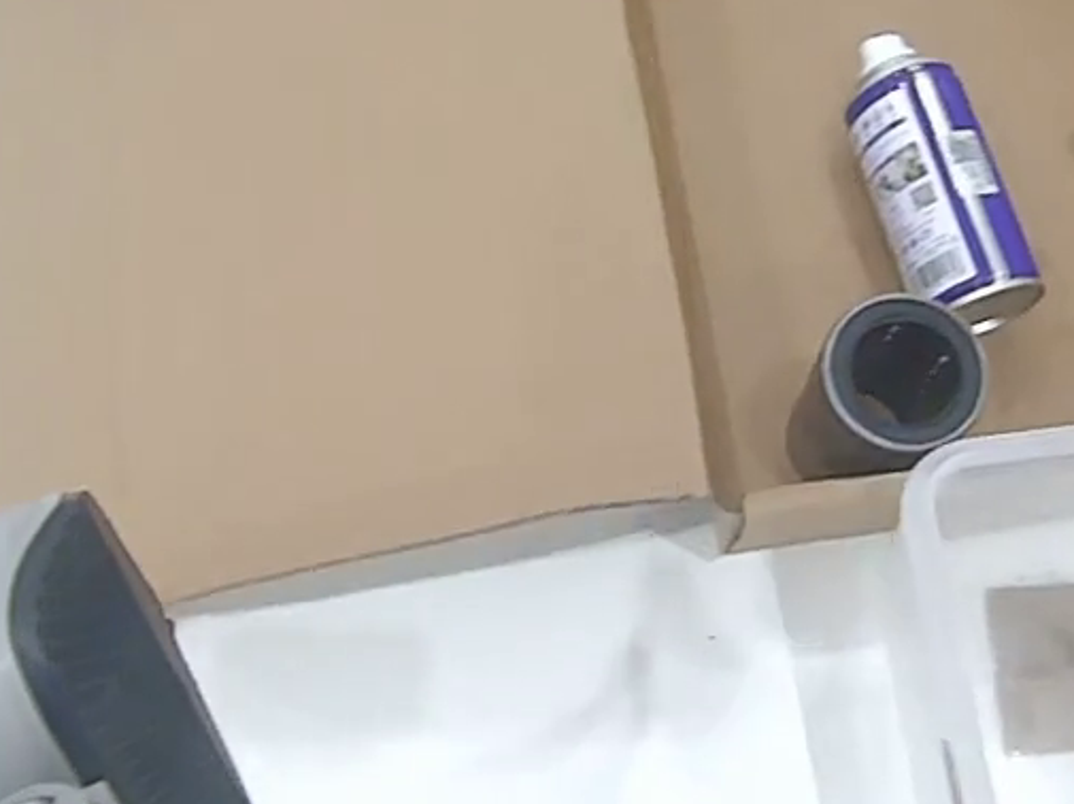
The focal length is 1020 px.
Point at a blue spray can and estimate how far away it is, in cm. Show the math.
Position in the image: (921, 149)
Opposite edges: (875, 205), (992, 159)
Apparent span = √((992 − 875)² + (205 − 159)²) = 126 px
Actual span ≈ 4.2 cm
Depth = focal length × actual span / apparent span = 1020 × 4.2 / 126 = 34.0 cm
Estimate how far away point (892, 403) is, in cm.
34.0
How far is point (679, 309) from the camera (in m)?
0.316
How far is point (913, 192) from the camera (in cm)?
35.4
